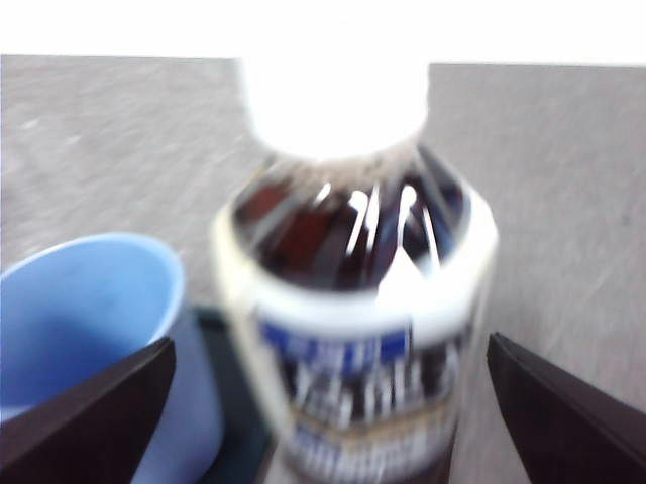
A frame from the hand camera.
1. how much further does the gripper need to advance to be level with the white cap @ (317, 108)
Around 12 mm
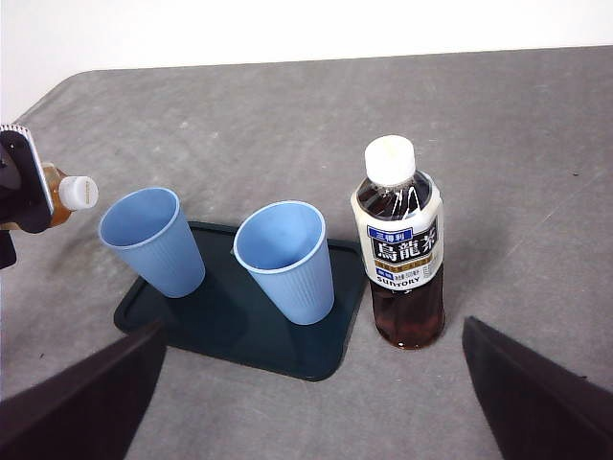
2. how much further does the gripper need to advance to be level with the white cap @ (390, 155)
Around 162 mm
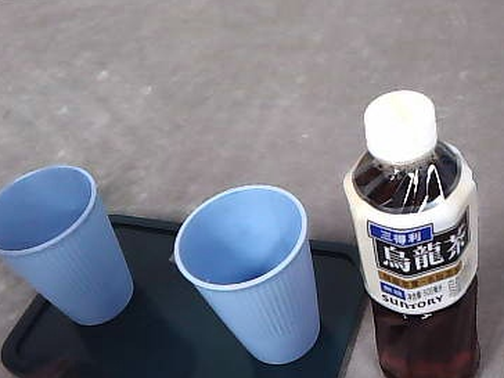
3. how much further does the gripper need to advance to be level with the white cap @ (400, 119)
Around 162 mm
